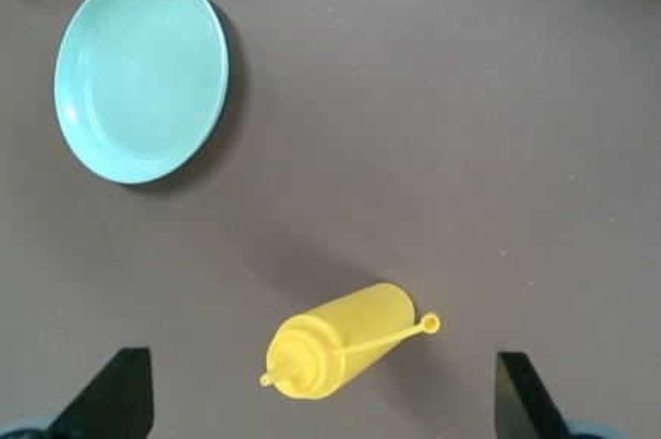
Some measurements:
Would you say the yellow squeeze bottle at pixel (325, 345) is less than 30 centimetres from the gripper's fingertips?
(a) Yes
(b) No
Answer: (a)
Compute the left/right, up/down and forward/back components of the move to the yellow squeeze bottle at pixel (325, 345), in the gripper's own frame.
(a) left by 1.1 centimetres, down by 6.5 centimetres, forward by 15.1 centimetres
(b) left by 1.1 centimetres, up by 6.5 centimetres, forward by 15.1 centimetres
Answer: (a)
